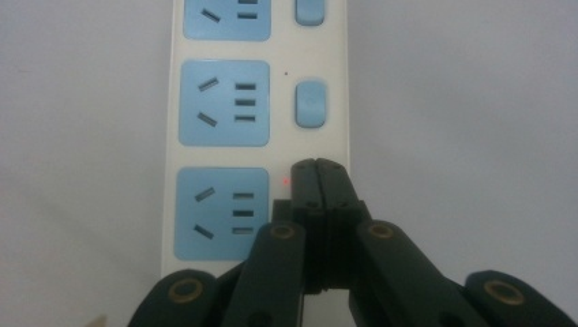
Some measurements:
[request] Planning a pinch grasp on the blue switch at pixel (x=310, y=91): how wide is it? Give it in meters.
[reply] 0.011 meters or so.
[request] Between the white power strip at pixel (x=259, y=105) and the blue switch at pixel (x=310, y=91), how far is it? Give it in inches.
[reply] Around 0.8 inches.
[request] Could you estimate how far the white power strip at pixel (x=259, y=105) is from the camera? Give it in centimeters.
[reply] Somewhere near 11.4 centimeters.
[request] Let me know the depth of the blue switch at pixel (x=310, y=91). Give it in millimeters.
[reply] Estimated at 114 millimeters.
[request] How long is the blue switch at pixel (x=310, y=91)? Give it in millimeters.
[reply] 18 millimeters.
